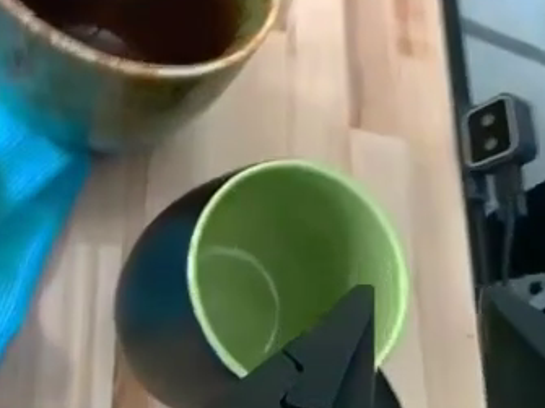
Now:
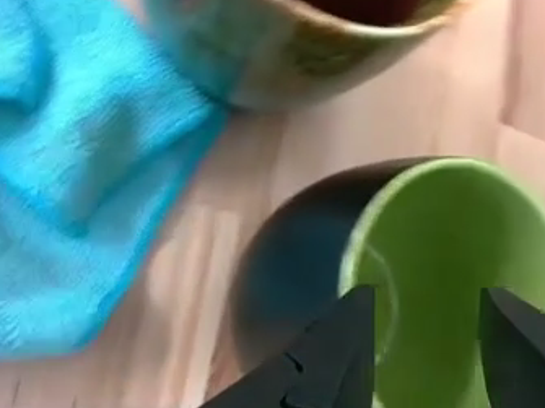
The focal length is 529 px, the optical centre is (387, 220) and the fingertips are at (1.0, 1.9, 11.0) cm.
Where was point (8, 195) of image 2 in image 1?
out of view
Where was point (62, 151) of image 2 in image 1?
out of view
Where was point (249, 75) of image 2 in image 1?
[97, 123]
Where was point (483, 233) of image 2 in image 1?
[323, 219]
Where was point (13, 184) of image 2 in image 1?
out of view
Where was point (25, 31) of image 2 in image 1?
out of view
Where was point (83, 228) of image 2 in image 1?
out of view
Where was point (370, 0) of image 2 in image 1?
[199, 41]
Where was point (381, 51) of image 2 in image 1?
[201, 84]
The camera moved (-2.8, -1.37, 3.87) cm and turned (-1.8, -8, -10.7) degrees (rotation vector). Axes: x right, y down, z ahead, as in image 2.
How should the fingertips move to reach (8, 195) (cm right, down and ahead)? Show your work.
In image 1: out of view, so can't triangulate
Depth by eye: about 17.7 cm
Right of the camera: about -12.9 cm
Down from the camera: about -0.8 cm
Offset = (right, down, depth) - fingertips = (-12.9, -0.8, 17.7) - (1.0, 1.9, 11.0) = (-13.9, -2.7, 6.7) cm
Between the fingers? no
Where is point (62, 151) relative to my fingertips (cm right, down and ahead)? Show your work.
In image 1: out of view, so can't triangulate
Depth by eye: about 17.8 cm
Right of the camera: about -11.1 cm
Down from the camera: about -2.3 cm
Offset = (right, down, depth) - fingertips = (-11.1, -2.3, 17.8) - (1.0, 1.9, 11.0) = (-12.1, -4.2, 6.8) cm
Between the fingers? no
